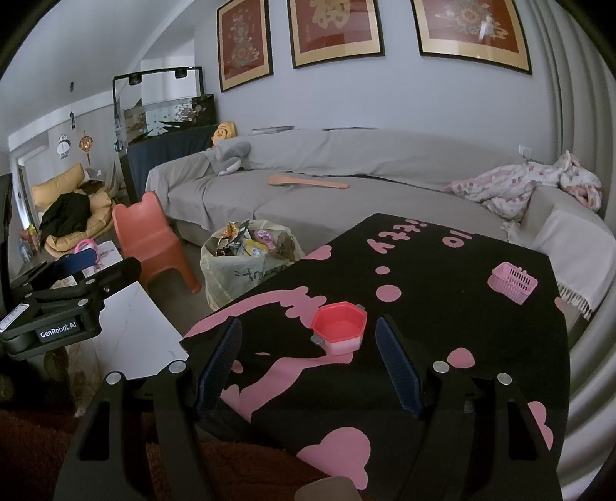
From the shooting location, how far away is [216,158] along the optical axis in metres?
1.819

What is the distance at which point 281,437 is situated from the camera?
0.623ft

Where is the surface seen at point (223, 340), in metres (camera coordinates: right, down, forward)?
(-0.036, 0.035, 0.094)

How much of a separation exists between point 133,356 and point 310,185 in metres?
1.025

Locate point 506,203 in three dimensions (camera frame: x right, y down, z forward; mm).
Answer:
(767, -215, 667)

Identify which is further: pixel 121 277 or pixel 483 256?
pixel 483 256

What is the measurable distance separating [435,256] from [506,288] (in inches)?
6.92

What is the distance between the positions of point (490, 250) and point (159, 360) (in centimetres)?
74.7

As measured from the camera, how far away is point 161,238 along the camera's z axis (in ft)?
3.632

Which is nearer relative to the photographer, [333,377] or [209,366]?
[209,366]

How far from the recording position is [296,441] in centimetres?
18.2

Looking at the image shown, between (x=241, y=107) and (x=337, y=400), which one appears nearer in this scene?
(x=337, y=400)

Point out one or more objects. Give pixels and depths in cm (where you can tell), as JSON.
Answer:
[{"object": "pink toy basket", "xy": [513, 281]}, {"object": "small red hexagonal pot", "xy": [339, 333], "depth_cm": 28.1}]

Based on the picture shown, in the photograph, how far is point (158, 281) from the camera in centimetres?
129.2

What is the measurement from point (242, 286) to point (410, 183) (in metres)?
0.998

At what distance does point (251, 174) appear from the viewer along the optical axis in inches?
55.74

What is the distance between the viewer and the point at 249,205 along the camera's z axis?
40.98 inches

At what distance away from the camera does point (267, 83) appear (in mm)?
1553
